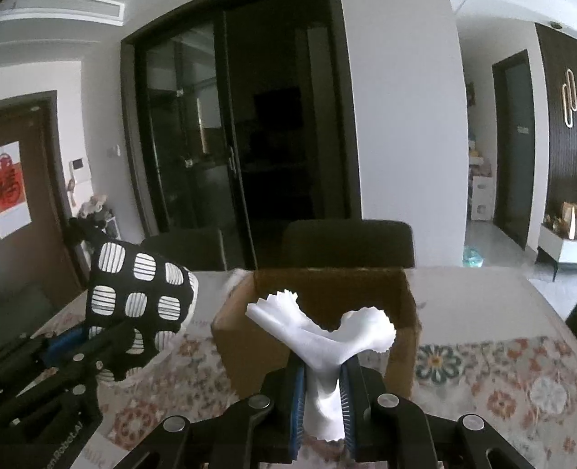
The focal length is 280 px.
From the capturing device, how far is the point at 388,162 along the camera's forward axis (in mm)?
1359

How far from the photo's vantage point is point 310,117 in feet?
5.133

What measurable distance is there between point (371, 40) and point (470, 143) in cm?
294.1

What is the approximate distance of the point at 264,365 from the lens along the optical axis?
0.299 m

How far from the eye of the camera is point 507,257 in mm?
2071

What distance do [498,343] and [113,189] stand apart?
7.931ft

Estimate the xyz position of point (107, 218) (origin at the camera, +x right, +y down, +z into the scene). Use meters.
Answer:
(-1.450, -0.180, 1.907)

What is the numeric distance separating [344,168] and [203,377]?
4.575ft

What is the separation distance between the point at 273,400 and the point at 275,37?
185.9cm

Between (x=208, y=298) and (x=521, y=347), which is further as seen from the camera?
(x=208, y=298)

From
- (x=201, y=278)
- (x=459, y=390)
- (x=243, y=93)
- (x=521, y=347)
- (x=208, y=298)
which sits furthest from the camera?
(x=243, y=93)

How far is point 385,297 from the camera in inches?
15.18

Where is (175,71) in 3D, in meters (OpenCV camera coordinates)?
(-0.808, -1.151, 1.601)

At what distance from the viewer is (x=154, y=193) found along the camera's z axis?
6.317 ft

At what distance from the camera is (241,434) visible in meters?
0.058

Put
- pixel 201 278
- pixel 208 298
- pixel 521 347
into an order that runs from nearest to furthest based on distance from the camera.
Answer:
pixel 521 347
pixel 208 298
pixel 201 278

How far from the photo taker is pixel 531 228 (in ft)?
6.429

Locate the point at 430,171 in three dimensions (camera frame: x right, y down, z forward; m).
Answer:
(0.727, -0.350, 1.308)

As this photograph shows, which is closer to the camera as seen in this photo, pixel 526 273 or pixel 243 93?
pixel 243 93

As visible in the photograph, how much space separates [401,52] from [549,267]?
2.122 m

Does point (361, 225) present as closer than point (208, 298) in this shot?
No

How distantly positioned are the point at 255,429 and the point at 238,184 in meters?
1.741

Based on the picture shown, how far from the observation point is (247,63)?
1505 mm
